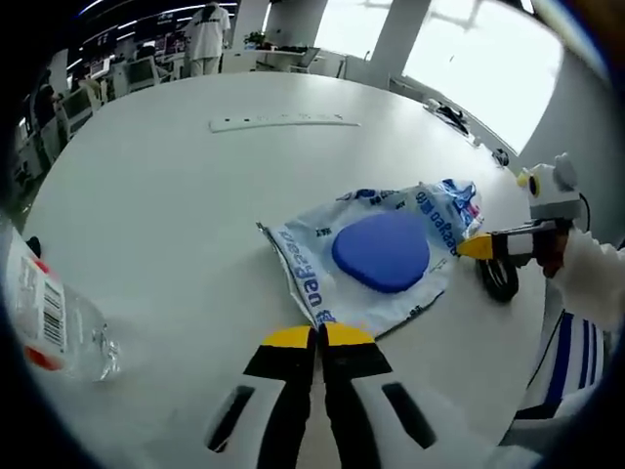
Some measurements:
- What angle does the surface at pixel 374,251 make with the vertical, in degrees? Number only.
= 89
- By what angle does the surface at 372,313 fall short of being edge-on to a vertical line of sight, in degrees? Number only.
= 74
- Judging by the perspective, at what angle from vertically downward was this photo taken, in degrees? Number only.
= 39
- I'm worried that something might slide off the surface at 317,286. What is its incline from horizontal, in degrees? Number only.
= 21
